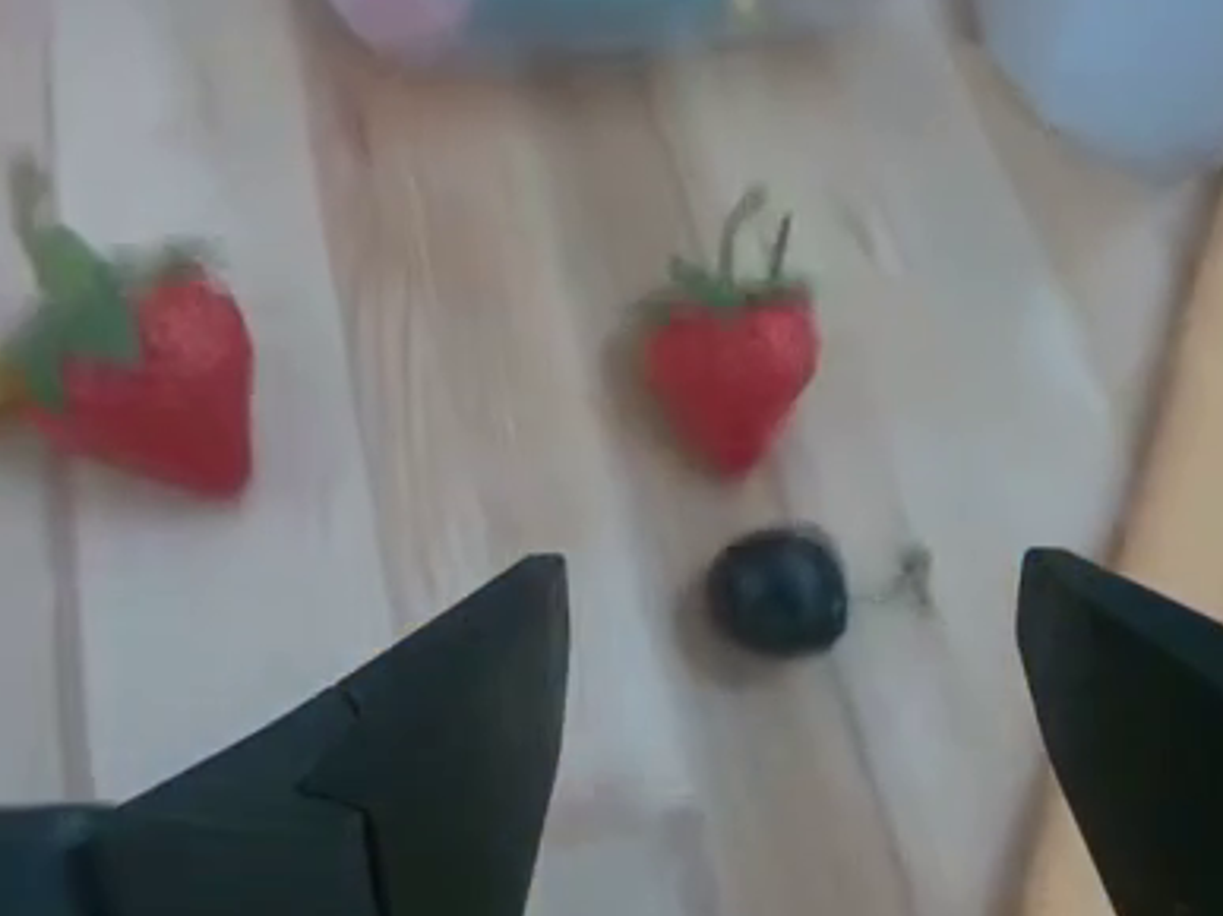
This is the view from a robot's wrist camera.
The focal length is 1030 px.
is the small dark berry over 1 cm wide Yes
Estimate the camera's range to the small dark berry. 17.5 cm
